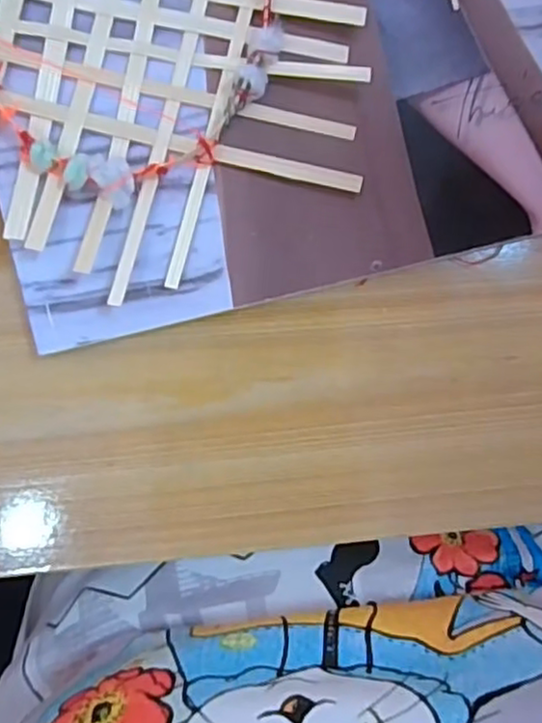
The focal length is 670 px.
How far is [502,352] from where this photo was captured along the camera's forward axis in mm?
246

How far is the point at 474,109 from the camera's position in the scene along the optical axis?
0.235m

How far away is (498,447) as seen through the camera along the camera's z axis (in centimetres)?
25.0

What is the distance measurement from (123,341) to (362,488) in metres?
0.101

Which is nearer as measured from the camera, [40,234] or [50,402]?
[40,234]

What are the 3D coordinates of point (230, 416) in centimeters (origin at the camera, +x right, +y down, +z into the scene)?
(-1.5, 1.9, 24.2)

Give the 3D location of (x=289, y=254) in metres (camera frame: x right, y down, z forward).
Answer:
(0.007, -0.038, 0.235)

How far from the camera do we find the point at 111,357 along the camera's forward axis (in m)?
0.236

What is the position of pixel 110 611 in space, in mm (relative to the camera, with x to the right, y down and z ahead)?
(-64, 99, 270)

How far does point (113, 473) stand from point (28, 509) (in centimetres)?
3.2

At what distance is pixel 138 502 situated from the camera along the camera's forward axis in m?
0.244

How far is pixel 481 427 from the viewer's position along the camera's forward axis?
9.81 inches

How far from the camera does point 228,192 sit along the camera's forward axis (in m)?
0.230

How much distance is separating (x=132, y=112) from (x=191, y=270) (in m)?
0.057

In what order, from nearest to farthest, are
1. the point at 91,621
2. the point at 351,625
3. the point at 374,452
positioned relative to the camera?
the point at 351,625 → the point at 374,452 → the point at 91,621

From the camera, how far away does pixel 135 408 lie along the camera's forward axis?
9.42 inches

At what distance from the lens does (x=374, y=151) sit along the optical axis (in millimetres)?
234

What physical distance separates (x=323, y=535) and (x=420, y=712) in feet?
0.234

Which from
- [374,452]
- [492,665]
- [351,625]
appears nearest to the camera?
[492,665]

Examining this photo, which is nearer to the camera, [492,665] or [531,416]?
[492,665]

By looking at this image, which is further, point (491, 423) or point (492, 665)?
point (491, 423)

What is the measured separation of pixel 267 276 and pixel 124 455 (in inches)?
3.22

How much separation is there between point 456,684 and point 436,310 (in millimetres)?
121
